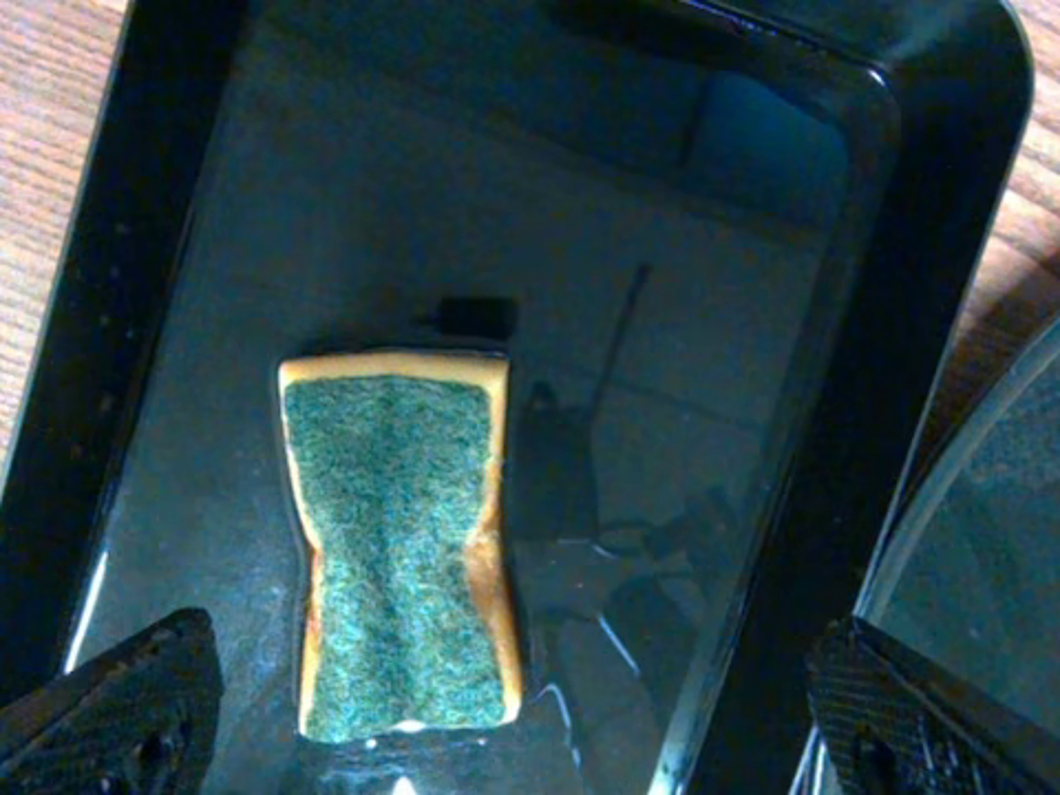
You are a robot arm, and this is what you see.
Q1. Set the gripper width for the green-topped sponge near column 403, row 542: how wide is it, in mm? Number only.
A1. 45

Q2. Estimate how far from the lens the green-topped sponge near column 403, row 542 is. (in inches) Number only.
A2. 6.5

